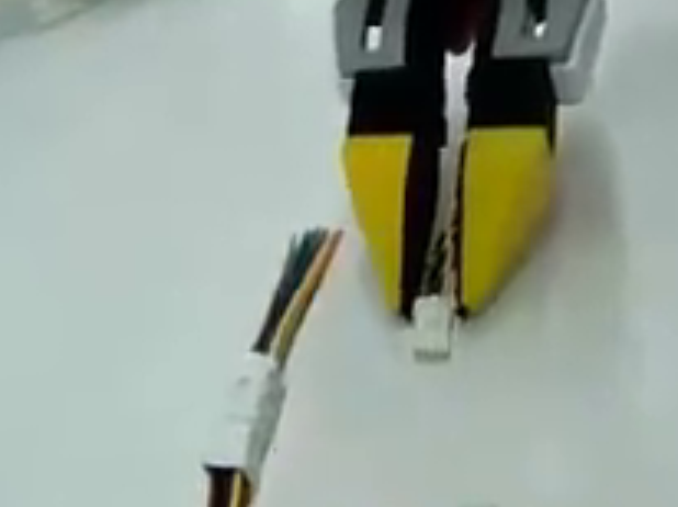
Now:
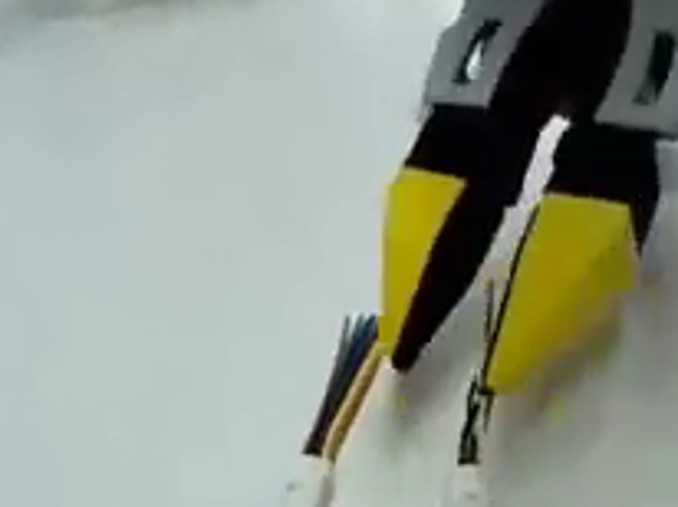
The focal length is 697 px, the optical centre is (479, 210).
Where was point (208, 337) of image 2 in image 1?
[167, 277]
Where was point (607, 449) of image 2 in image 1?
[553, 320]
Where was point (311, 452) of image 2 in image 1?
[258, 351]
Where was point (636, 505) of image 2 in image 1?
[587, 368]
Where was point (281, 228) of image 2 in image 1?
[231, 174]
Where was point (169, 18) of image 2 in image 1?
[116, 16]
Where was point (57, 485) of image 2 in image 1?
[34, 430]
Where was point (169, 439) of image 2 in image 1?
[134, 371]
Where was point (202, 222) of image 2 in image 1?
[157, 181]
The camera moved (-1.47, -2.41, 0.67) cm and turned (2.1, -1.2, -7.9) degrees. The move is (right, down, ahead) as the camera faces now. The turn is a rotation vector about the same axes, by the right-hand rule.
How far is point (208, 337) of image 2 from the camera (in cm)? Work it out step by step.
Match in image 1: (167, 277)
Lens distortion: too large to triangulate
Depth ~ 20.5 cm
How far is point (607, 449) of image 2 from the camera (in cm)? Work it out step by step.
Match in image 1: (553, 320)
Lens distortion: too large to triangulate
Depth ~ 17.2 cm
